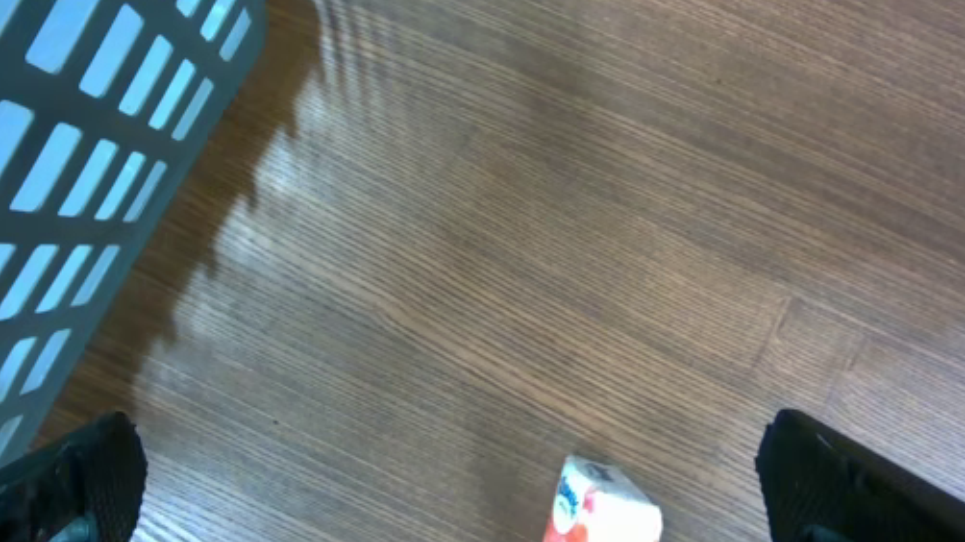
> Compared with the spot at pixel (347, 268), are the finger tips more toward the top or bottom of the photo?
Bottom.
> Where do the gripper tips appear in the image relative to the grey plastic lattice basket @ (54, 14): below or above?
Below.
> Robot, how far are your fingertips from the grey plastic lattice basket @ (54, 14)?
132mm.
